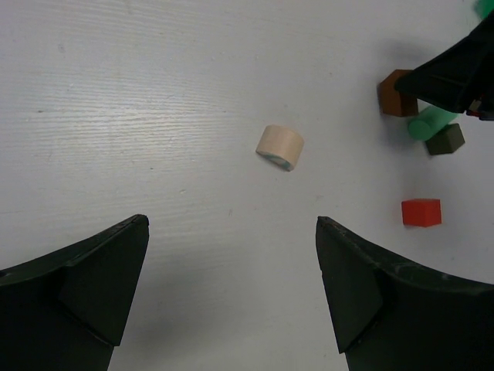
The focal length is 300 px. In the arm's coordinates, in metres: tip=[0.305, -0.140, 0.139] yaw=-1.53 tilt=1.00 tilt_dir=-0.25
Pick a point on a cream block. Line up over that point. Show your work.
Cream block: pixel (279, 146)
Where the gripper would land: (175, 214)
Error right in the picture ≈ 0.092 m
Error up in the picture ≈ 0.063 m
Picture right, in the arm's axes = (cos(yaw), sin(yaw)) = (cos(-1.53), sin(-1.53)) = (0.041, -0.999)
Picture up, in the arm's axes = (-sin(yaw), cos(yaw)) = (0.999, 0.041)
Move = error right × picture right + error up × picture up = 0.092 × (0.041, -0.999) + 0.063 × (0.999, 0.041) = (0.067, -0.089) m
Goal = tip + move = (0.305, -0.140) + (0.067, -0.089) = (0.372, -0.229) m
Distance to move = √(0.067² + (-0.089)²) = 0.111 m
Lined up already (within 0.02 m)? 0.111 ≥ 0.02, so no
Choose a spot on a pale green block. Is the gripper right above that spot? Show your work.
Pale green block: pixel (433, 122)
Where the gripper would land: (175, 214)
Error right in the picture ≈ 0.293 m
Error up in the picture ≈ 0.106 m
Picture right, in the arm's axes = (cos(yaw), sin(yaw)) = (cos(-1.53), sin(-1.53)) = (0.041, -0.999)
Picture up, in the arm's axes = (-sin(yaw), cos(yaw)) = (0.999, 0.041)
Move = error right × picture right + error up × picture up = 0.293 × (0.041, -0.999) + 0.106 × (0.999, 0.041) = (0.118, -0.288) m
Goal = tip + move = (0.305, -0.140) + (0.118, -0.288) = (0.423, -0.428) m
Distance to move = √(0.118² + (-0.288)²) = 0.311 m
Lined up (within 0.02 m)? 0.311 ≥ 0.02, so no
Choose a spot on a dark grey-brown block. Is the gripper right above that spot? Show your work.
Dark grey-brown block: pixel (444, 140)
Where the gripper would land: (175, 214)
Error right in the picture ≈ 0.318 m
Error up in the picture ≈ 0.088 m
Picture right, in the arm's axes = (cos(yaw), sin(yaw)) = (cos(-1.53), sin(-1.53)) = (0.041, -0.999)
Picture up, in the arm's axes = (-sin(yaw), cos(yaw)) = (0.999, 0.041)
Move = error right × picture right + error up × picture up = 0.318 × (0.041, -0.999) + 0.088 × (0.999, 0.041) = (0.101, -0.314) m
Goal = tip + move = (0.305, -0.140) + (0.101, -0.314) = (0.406, -0.454) m
Distance to move = √(0.101² + (-0.314)²) = 0.330 m
Lined up (within 0.02 m)? 0.330 ≥ 0.02, so no
